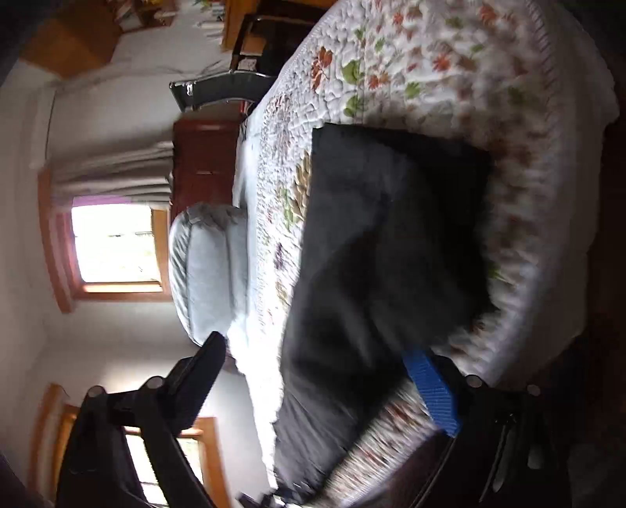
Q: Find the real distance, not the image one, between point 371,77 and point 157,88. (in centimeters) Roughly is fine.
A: 231 cm
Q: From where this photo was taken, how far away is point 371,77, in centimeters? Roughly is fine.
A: 14 cm
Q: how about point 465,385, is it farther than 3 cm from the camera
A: Yep
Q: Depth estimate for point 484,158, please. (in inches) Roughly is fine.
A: 3 in
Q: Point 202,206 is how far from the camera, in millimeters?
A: 1174 mm
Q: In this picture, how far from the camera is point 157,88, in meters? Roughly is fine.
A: 1.33 m
